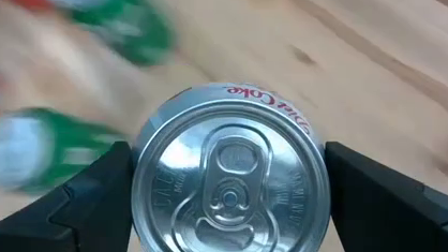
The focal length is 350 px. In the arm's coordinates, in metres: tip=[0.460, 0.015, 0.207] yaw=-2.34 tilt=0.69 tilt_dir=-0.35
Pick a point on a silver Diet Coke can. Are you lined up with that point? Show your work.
Silver Diet Coke can: pixel (228, 192)
Spot straight below the gripper: (240, 160)
Offset right in the image ≈ -0.001 m
Offset up in the image ≈ -0.009 m
Image right, in the arm's axes = (cos(yaw), sin(yaw)) = (cos(-2.34), sin(-2.34)) = (-0.696, -0.718)
Image up, in the arm's axes = (-sin(yaw), cos(yaw)) = (0.718, -0.696)
Move = offset right × image right + offset up × image up = -0.001 × (-0.696, -0.718) + (-0.009) × (0.718, -0.696) = (-0.006, 0.007) m
Target = tip + move = (0.460, 0.015) + (-0.006, 0.007) = (0.454, 0.022) m
Distance to move = √((-0.006)² + 0.007²) = 0.009 m
Lined up (within 0.02 m)? 0.009 < 0.02, so yes
